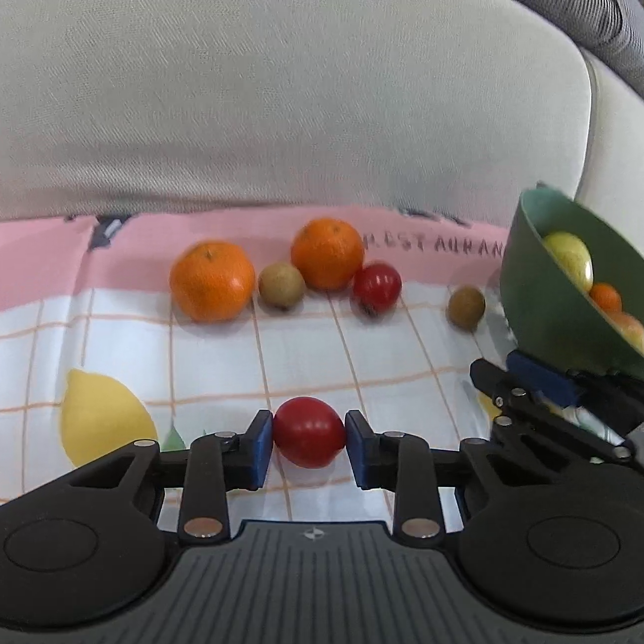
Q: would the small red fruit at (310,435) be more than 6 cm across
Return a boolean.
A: false
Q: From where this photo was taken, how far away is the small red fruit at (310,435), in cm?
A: 13.3
